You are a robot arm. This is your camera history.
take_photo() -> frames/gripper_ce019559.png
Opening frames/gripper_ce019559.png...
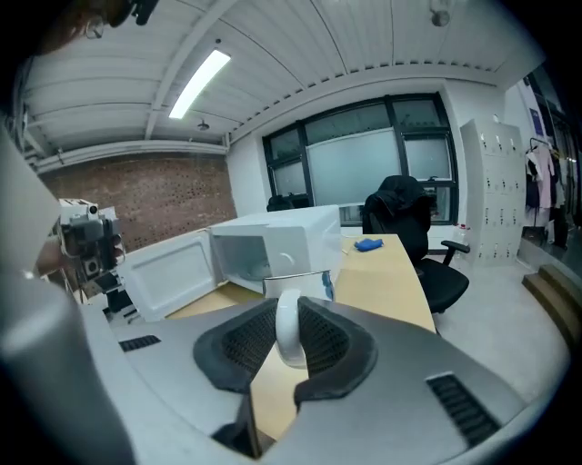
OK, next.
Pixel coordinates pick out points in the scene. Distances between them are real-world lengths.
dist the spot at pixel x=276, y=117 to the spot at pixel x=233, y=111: 2.8 ft
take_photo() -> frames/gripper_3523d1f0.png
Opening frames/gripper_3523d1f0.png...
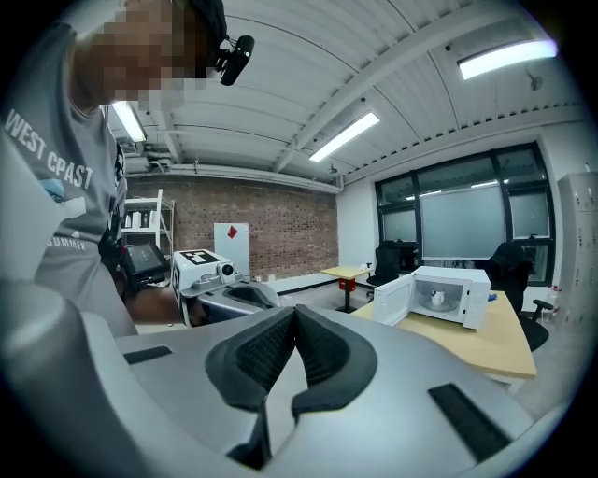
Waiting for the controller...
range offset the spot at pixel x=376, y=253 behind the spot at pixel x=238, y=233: 2.2 ft
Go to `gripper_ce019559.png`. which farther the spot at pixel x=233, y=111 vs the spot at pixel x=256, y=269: The spot at pixel x=233, y=111
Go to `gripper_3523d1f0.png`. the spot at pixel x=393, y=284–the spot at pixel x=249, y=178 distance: 9.5 ft
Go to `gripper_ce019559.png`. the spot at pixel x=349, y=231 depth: 8.8 ft
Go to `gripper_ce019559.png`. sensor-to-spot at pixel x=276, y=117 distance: 7.4 ft
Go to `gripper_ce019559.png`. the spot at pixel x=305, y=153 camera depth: 8.4 ft
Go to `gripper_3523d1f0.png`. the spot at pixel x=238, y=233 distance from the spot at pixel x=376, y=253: 9.1 ft
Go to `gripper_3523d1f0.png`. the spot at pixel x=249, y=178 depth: 8.8 ft
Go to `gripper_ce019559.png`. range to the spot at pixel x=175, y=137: 7.0 ft
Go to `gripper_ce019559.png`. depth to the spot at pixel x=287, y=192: 10.2 ft
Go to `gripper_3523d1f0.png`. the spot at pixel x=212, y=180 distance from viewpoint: 8.2 ft
